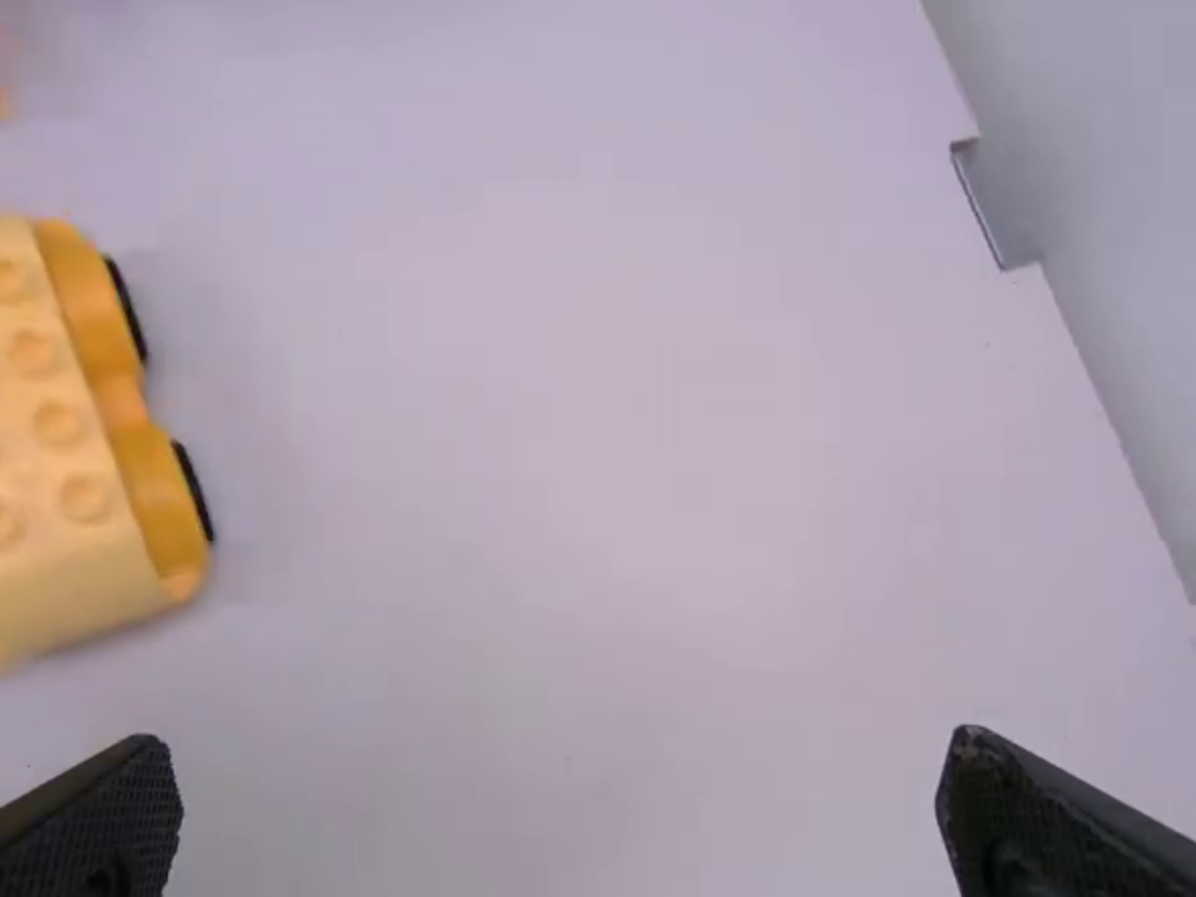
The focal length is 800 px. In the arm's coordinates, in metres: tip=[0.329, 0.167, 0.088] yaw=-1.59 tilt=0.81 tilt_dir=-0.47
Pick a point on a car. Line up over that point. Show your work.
Car: pixel (33, 438)
Going straight down, the gripper lands at: (358, 735)
Offset right in the picture ≈ -0.075 m
Offset up in the picture ≈ 0.060 m
Picture right, in the arm's axes = (cos(yaw), sin(yaw)) = (cos(-1.59), sin(-1.59)) = (-0.019, -1.000)
Picture up, in the arm's axes = (-sin(yaw), cos(yaw)) = (1.000, -0.019)
Move = offset right · picture right + offset up · picture up = -0.075 · (-0.019, -1.000) + 0.060 · (1.000, -0.019) = (0.061, 0.074) m
New position = tip + move = (0.329, 0.167) + (0.061, 0.074) = (0.390, 0.241) m
Length of the move = √(0.061² + 0.074²) = 0.096 m
Lined up to begin with (within 0.02 m)? 0.096 ≥ 0.02, so no
